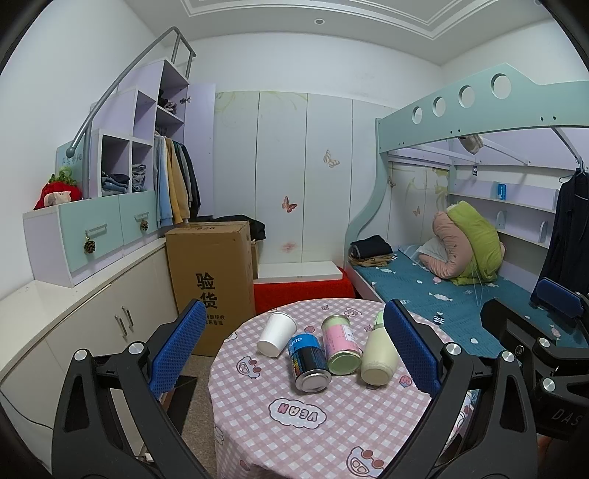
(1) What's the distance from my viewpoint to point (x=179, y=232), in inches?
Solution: That's 42.5 in.
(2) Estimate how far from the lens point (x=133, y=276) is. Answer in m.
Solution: 0.772 m from the camera.
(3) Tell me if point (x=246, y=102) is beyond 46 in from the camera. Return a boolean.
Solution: true
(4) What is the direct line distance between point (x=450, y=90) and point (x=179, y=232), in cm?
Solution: About 162.6 cm, straight-line.
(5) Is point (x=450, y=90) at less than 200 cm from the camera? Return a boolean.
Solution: true
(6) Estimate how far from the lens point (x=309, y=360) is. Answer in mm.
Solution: Close to 350 mm.
